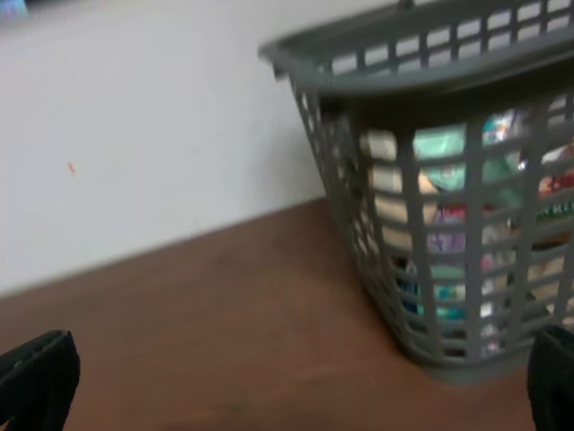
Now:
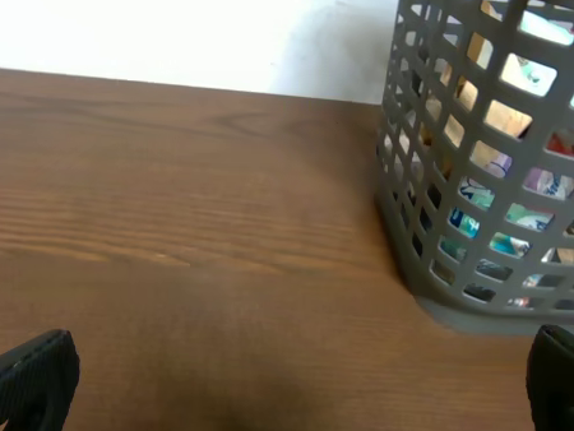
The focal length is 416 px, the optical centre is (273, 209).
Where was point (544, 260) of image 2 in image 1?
[483, 313]
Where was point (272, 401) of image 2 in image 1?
out of view
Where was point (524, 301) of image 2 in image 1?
[495, 345]
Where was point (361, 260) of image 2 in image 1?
[366, 349]
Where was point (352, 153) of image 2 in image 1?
[333, 247]
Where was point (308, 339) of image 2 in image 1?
out of view
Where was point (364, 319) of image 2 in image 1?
[381, 404]
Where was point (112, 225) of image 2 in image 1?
[159, 398]
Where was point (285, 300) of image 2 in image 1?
[313, 412]
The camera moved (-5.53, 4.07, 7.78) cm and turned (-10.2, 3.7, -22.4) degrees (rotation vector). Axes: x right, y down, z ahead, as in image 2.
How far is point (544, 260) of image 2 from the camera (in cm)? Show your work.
Match in image 1: (483, 313)
Lens distortion: small
With the camera's turn undone = (483, 313) rotated by (10.2, -3.7, 22.4) degrees = (406, 299)
Shift in x = 406 - 544 = -138 px
Pixels from centre = 406 - 273 = 133 px
Depth = (focal length · move right - pixels from centre · move ahead) / shift = (416 · (-5.53) - 133 · 7.78) / (-138) = (-2300.48 - 1034.74) / (-138) = -3335.22 / (-138) = 24.2 cm
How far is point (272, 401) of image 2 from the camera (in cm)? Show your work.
Match in image 1: out of view, so can't triangulate
Depth by eye ≈ 24.8 cm
